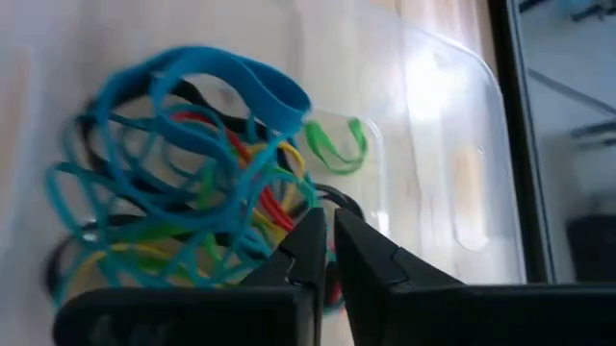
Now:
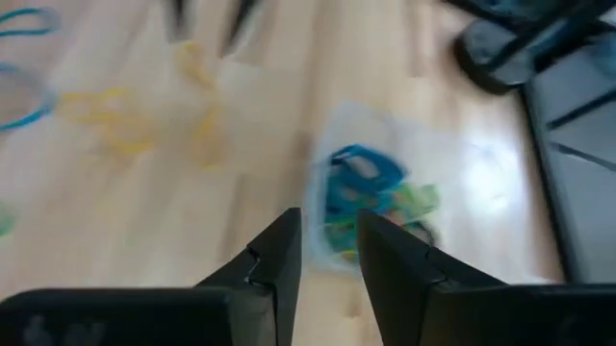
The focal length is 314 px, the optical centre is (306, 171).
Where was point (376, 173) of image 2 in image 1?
[248, 108]
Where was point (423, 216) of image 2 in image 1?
[344, 176]
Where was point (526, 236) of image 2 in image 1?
[483, 182]
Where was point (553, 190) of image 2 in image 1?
[519, 113]
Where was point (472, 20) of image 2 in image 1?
out of view
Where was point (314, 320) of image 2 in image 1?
out of view
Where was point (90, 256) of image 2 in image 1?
out of view
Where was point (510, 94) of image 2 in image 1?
out of view
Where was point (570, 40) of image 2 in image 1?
out of view
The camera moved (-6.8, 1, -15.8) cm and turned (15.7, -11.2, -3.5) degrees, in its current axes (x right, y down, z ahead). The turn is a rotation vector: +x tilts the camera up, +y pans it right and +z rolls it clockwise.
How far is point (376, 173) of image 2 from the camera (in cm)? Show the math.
Same point in image 1: (248, 108)
Lens distortion: small
Corrected for the turn = (248, 108) rotated by (-15.7, 11.2, 3.5) degrees = (312, 194)
Parallax in x = 312 - 376 = -64 px
Pixels from centre = 312 - 306 = 6 px
Depth = (focal length · move right - pixels from centre · move ahead) / parallax = (314 · (-6.8) - 6 · (-15.8)) / (-64) = (-2135.2 - (-94.8)) / (-64) = -2040.4 / (-64) = 31.9 cm
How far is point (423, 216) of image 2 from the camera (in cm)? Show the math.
Same point in image 1: (344, 176)
Lens distortion: small
Corrected for the turn = (344, 176) rotated by (-15.7, 11.2, 3.5) degrees = (409, 272)
Parallax in y = 272 - 216 = 56 px
Pixels from centre = 272 - 171 = 101 px
Depth = (focal length · move down - pixels from centre · move ahead) / parallax = (314 · 1 - 101 · (-15.8)) / 56 = (314 - (-1595.8)) / 56 = 1909.8 / 56 = 34.1 cm
